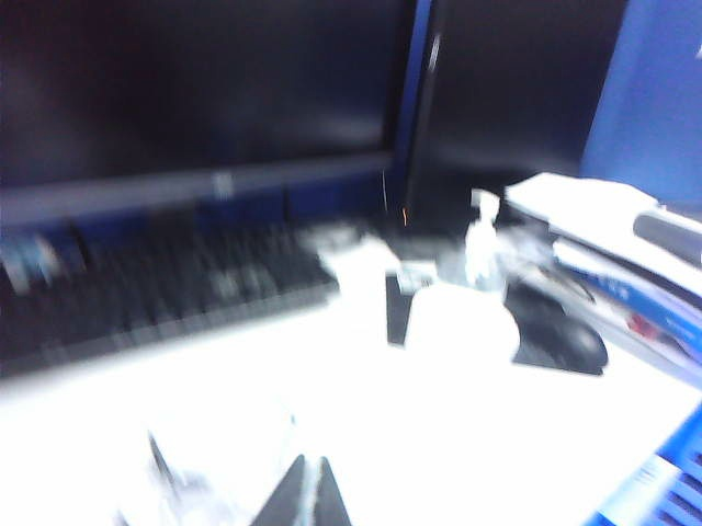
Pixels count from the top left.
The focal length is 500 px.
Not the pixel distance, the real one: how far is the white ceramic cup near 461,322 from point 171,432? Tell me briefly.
It's about 25.1cm.
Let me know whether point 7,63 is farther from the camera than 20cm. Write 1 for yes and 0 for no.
1
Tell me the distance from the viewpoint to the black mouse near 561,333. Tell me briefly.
It's roughly 58.2cm from the lens.
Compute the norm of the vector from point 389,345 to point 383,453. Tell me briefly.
Best guess: 15.9cm.
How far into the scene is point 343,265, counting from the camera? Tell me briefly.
About 72.3cm.
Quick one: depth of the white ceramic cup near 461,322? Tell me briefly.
That's 42.9cm.
